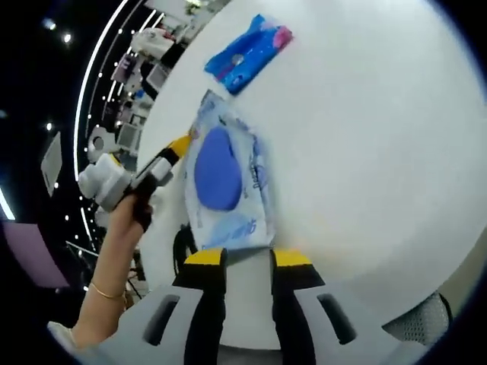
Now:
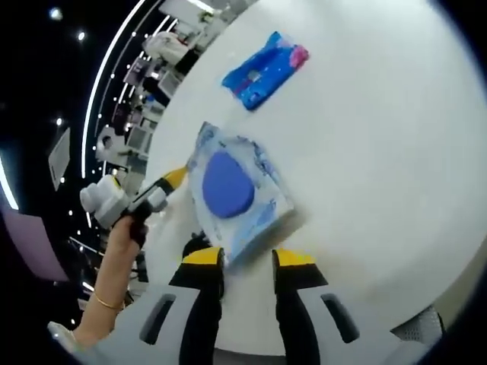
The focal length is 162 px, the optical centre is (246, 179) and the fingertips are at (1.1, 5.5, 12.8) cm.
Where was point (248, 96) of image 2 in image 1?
[231, 79]
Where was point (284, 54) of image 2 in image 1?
[268, 36]
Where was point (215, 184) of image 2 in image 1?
[207, 169]
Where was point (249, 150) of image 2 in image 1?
[242, 134]
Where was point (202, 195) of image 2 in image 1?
[193, 180]
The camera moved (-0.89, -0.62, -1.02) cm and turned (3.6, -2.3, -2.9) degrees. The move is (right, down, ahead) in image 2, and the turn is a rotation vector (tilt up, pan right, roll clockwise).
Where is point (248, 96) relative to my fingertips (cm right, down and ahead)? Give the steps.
In image 1: (231, 79)
Lens distortion: too large to triangulate
Depth ≈ 21.6 cm
Right of the camera ≈ 0.2 cm
Down from the camera ≈ -12.3 cm
From the fingertips = (right, down, depth) - fingertips = (0.2, -12.3, 21.6) - (1.1, 5.5, 12.8) = (-0.9, -17.8, 8.8) cm
Between the fingers? no
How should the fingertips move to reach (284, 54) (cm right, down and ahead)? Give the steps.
In image 1: (268, 36)
Lens distortion: too large to triangulate
Depth ≈ 18.1 cm
Right of the camera ≈ 5.7 cm
Down from the camera ≈ -18.6 cm
From the fingertips = (right, down, depth) - fingertips = (5.7, -18.6, 18.1) - (1.1, 5.5, 12.8) = (4.6, -24.1, 5.3) cm
Between the fingers? no
